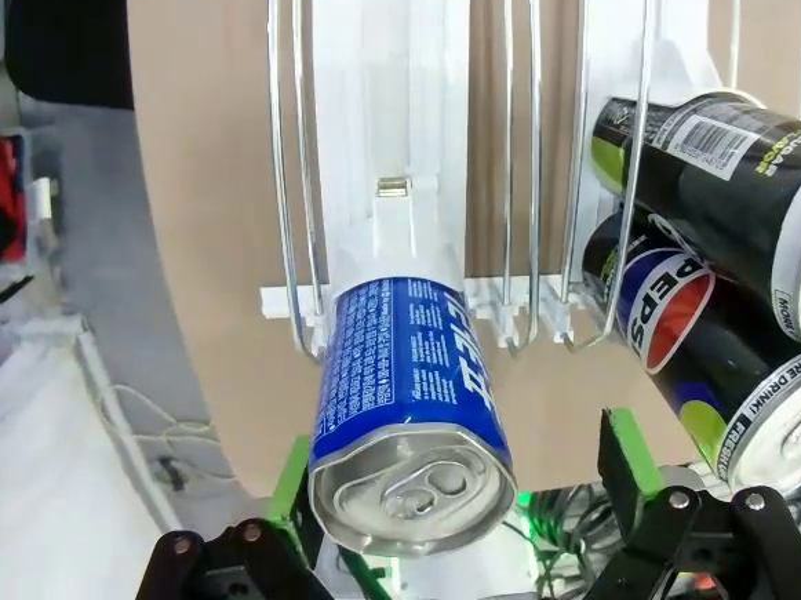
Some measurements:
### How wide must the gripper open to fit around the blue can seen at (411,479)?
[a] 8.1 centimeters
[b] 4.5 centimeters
b

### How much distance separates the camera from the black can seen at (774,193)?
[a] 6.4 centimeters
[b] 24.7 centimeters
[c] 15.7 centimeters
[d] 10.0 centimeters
d

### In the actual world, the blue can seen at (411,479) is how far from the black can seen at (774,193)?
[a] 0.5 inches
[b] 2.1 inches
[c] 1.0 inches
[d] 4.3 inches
d

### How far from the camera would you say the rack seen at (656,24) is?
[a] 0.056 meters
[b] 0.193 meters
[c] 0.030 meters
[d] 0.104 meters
b

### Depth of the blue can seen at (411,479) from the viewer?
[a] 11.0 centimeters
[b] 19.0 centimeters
a

